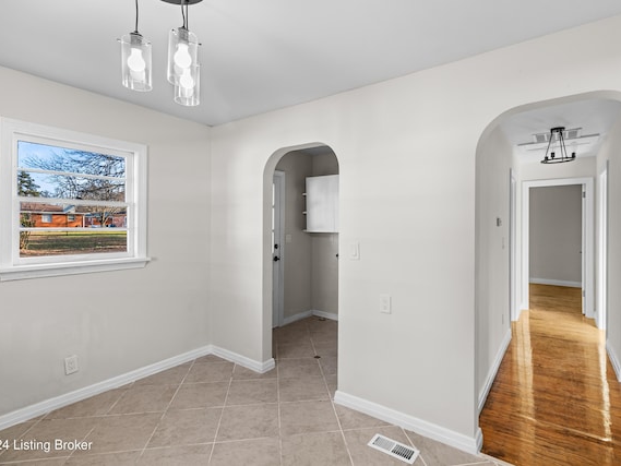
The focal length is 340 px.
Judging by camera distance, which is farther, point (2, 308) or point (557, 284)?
point (557, 284)

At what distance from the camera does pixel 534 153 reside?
457 cm

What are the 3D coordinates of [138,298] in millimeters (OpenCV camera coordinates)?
(-1538, 585, 3068)

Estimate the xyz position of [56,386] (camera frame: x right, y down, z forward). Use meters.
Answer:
(-1.90, 1.15, 2.58)

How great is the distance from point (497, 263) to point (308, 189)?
256 cm

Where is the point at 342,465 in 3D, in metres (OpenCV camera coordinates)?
(0.18, 1.34, 1.95)

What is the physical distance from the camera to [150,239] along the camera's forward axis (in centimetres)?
316

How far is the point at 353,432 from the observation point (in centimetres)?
226

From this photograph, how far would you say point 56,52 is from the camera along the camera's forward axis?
2.11 meters

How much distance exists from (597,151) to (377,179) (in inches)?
160

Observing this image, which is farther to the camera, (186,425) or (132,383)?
(132,383)

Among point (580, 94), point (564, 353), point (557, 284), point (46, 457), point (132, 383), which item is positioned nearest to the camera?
point (580, 94)

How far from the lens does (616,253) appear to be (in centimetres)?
324

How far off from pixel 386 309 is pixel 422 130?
1.26 m

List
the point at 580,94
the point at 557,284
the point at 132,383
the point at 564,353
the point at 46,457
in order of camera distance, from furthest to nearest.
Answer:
the point at 557,284 → the point at 564,353 → the point at 132,383 → the point at 46,457 → the point at 580,94

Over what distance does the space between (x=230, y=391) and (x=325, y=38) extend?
2.68m

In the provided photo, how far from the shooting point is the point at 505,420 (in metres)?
2.40

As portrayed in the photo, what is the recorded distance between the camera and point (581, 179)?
4.89 meters

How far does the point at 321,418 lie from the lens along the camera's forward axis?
7.96ft

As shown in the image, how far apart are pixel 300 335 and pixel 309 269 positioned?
44.5 inches

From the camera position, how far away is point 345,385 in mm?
2631

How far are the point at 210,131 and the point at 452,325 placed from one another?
2.97m

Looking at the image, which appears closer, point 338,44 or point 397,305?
point 338,44
